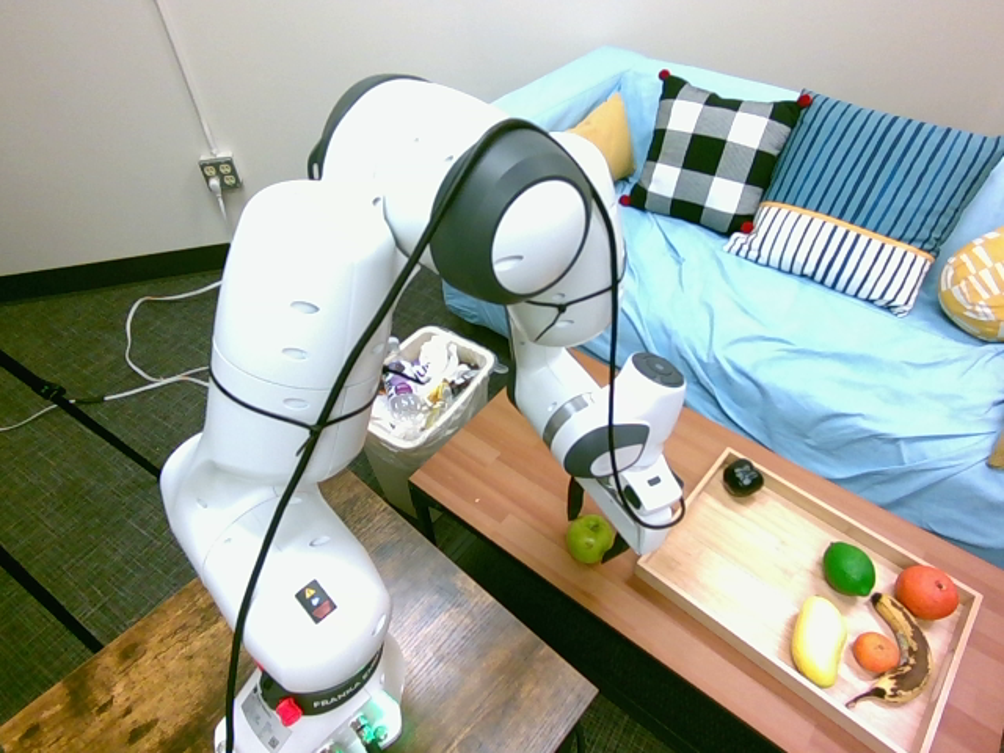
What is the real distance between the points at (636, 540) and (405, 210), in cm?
58.9
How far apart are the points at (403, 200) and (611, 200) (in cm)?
17.1
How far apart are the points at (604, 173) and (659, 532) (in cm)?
50.6
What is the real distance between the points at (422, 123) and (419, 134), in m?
0.009
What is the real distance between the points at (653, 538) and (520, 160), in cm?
59.5
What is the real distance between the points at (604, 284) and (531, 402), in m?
0.267
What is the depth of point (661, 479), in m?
0.798
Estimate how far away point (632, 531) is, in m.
0.826
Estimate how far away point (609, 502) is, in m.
0.859
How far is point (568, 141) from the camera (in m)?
0.472
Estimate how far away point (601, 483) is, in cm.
86.6
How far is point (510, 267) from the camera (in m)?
0.365
